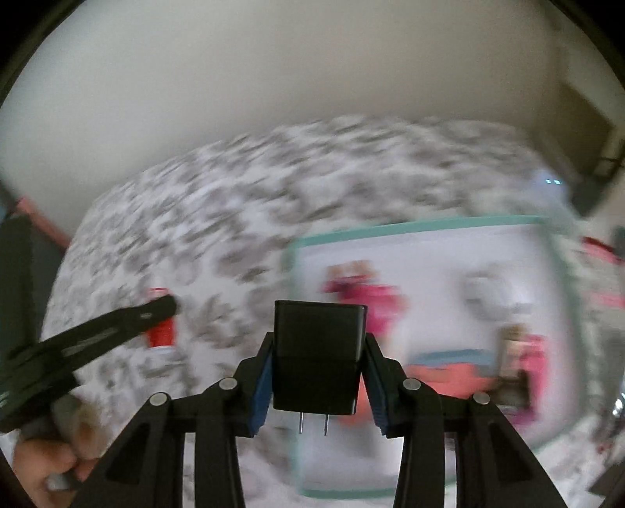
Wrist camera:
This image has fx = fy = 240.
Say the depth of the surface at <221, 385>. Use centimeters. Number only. 7.3
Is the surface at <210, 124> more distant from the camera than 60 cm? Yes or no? no
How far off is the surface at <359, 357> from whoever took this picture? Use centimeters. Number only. 10.0
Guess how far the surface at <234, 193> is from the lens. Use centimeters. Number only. 31.8
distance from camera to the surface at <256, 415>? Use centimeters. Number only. 6.9
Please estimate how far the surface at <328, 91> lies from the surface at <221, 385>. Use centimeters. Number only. 47.4
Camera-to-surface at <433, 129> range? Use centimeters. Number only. 31.0
